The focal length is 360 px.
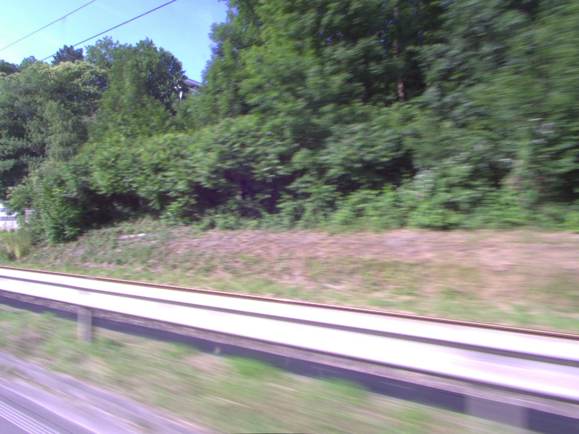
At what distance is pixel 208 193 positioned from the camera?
19306 mm

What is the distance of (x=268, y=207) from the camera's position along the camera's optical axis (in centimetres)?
1684

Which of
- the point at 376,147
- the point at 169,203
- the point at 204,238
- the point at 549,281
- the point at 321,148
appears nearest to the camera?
the point at 549,281

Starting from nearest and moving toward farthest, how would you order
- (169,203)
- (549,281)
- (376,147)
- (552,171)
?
1. (549,281)
2. (552,171)
3. (376,147)
4. (169,203)

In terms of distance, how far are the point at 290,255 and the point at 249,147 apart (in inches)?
206

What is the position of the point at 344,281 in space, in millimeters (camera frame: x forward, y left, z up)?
(11168, -1698, -1934)

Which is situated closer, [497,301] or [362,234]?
[497,301]

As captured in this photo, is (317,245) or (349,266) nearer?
(349,266)

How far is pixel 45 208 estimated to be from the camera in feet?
65.2

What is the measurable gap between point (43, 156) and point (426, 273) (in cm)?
7179

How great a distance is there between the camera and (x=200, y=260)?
1437 centimetres

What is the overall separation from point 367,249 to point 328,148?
14.9 feet

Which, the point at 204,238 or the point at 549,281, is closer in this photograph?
the point at 549,281

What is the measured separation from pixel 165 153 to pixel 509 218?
14211mm

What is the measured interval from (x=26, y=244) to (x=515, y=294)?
2396cm

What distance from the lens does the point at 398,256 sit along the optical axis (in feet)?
37.1

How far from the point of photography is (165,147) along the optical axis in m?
16.9

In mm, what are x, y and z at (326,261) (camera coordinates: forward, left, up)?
(12001, -1223, -1439)

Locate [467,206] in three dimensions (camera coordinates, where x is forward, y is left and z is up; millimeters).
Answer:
(12045, -5830, 315)

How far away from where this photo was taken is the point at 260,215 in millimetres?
16590

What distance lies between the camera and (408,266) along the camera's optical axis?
10795mm

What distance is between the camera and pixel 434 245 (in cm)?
1124

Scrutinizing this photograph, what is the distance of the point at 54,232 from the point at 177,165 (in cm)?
954
